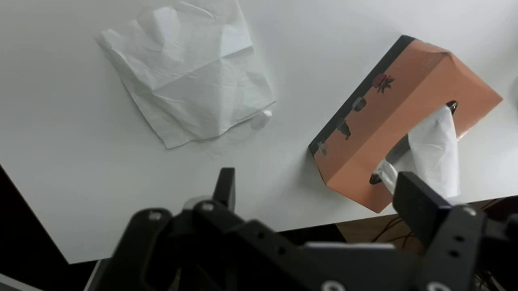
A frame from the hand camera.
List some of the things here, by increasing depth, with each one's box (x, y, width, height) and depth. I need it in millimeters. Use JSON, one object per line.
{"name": "white tissue", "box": [376, 105, 84, 93], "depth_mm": 386}
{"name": "white tissue", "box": [96, 0, 179, 149], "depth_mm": 444}

